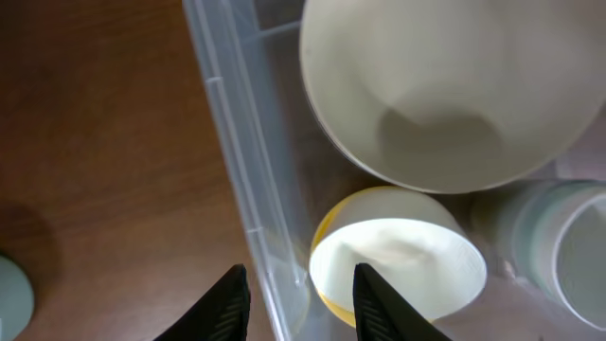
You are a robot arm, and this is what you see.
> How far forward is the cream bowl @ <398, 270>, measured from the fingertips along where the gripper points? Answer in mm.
roughly 120 mm
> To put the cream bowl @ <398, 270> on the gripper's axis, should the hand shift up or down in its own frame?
down
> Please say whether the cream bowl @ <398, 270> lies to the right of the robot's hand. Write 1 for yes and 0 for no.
1
